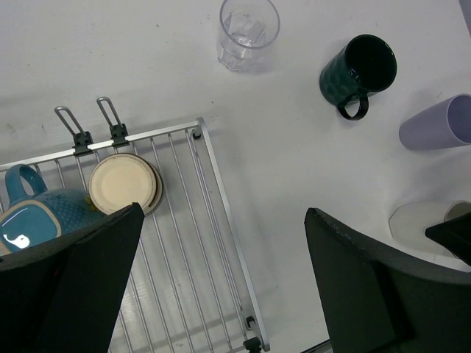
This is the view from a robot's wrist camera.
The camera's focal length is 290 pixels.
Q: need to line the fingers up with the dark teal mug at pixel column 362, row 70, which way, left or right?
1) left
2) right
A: 2) right
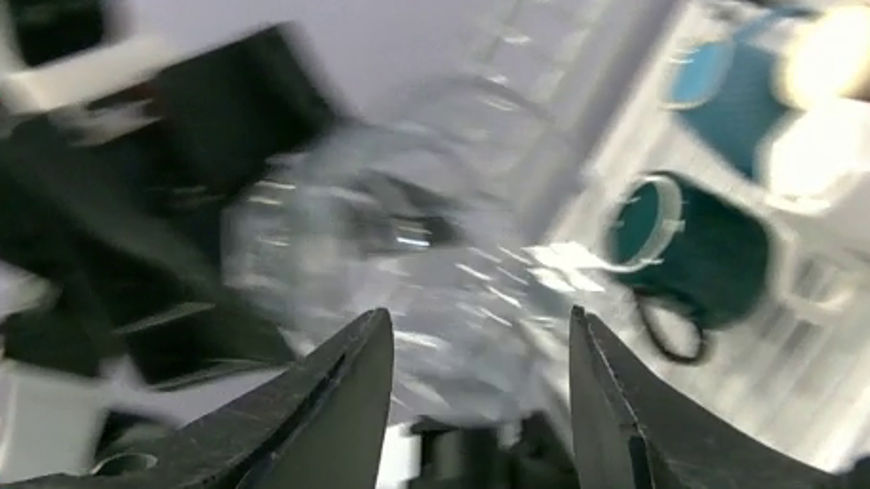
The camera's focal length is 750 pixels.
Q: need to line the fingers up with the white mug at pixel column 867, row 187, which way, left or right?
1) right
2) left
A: 1) right
